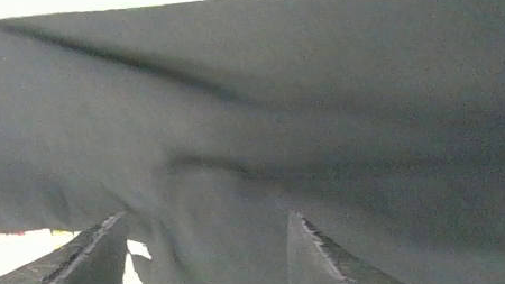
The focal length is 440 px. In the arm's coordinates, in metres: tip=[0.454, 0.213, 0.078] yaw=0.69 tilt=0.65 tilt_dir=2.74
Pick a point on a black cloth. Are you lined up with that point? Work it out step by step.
Black cloth: at (397, 116)
Going straight down, the gripper lands at: (252, 174)
Error right in the picture ≈ 0.058 m
Error up in the picture ≈ 0.031 m
Picture right, in the arm's axes = (cos(yaw), sin(yaw)) = (cos(0.69), sin(0.69)) = (0.771, 0.637)
Picture up, in the arm's axes = (-sin(yaw), cos(yaw)) = (-0.637, 0.771)
Move = error right × picture right + error up × picture up = 0.058 × (0.771, 0.637) + 0.031 × (-0.637, 0.771) = (0.025, 0.061) m
New position = tip + move = (0.454, 0.213) + (0.025, 0.061) = (0.479, 0.274) m
Length of the move = √(0.025² + 0.061²) = 0.066 m
Lined up (within 0.02 m)? 0.066 ≥ 0.02, so no
